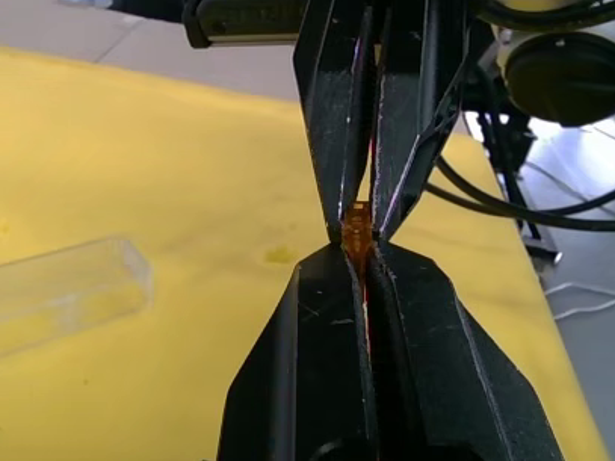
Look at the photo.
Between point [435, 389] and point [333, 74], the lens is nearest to point [435, 389].
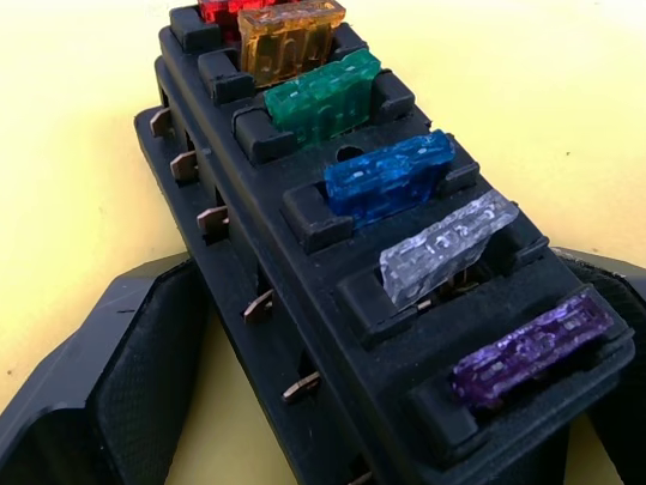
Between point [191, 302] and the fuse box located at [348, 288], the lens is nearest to the fuse box located at [348, 288].
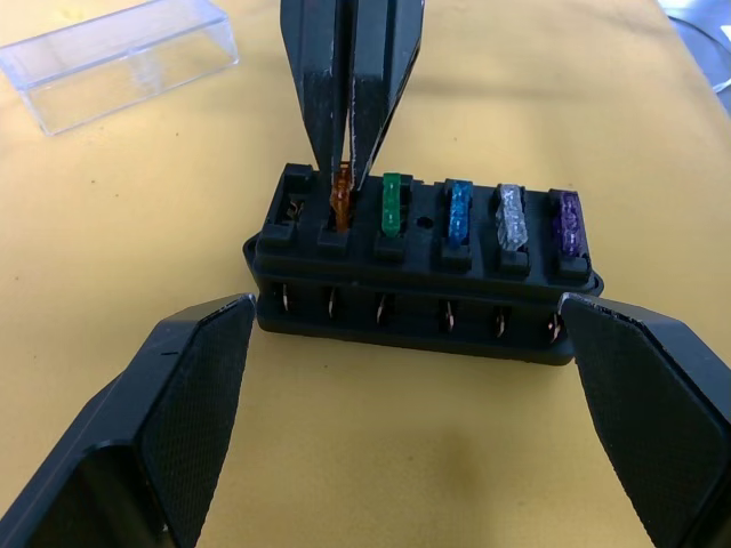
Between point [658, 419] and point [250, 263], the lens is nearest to point [658, 419].
